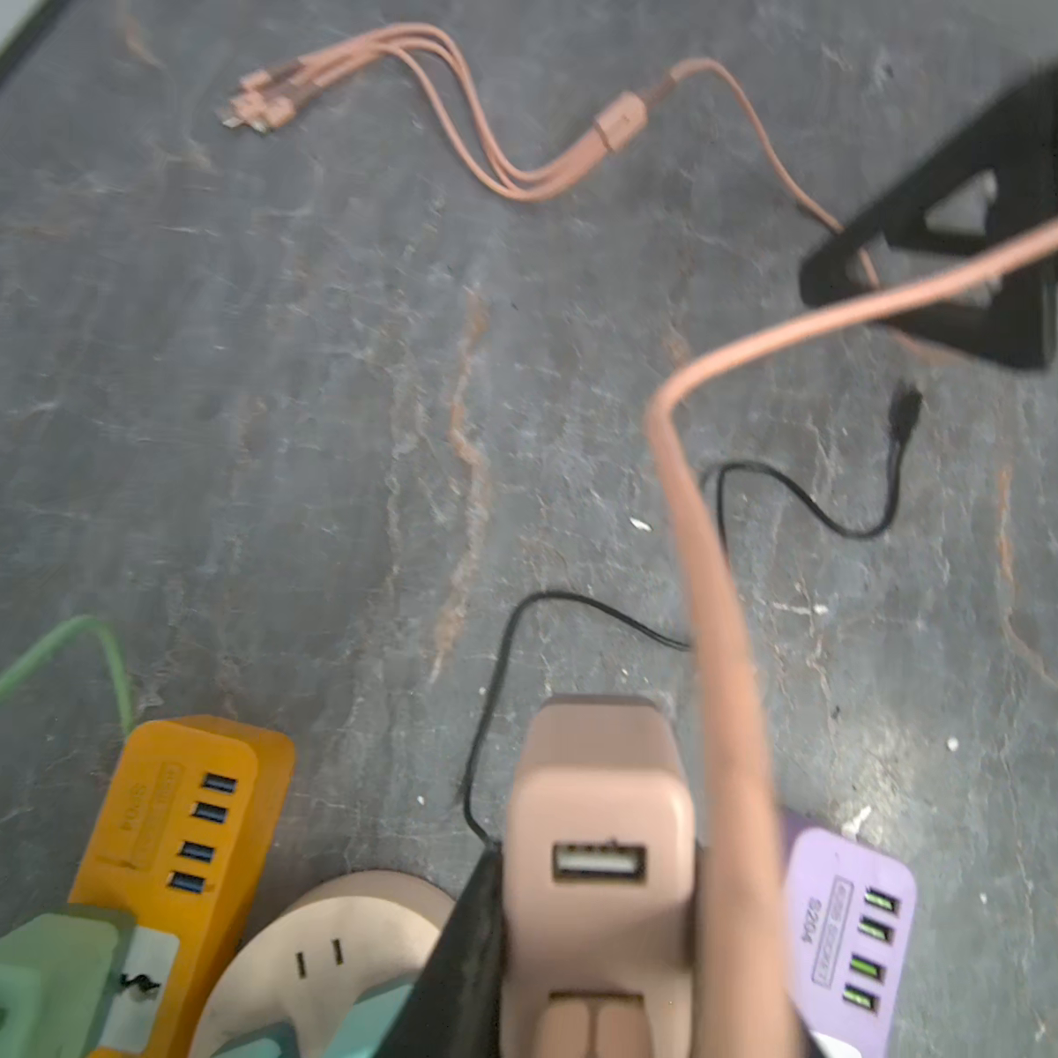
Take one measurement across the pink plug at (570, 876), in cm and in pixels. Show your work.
Actual span: about 2.3 cm
Opposite edges: (503, 875), (694, 879)
Apparent span = sqrt((694 - 503)^2 + (879 - 875)^2) = 191 px
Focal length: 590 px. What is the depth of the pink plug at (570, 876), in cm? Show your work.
Distance = focal length * actual span / apparent span = 590 * 2.3 / 191 = 7.1 cm
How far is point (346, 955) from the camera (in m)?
0.20
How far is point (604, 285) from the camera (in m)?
0.30
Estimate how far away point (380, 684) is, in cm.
25.1
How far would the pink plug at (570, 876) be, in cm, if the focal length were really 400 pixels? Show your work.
Distance = focal length * actual span / apparent span = 400 * 2.3 / 191 = 4.8 cm
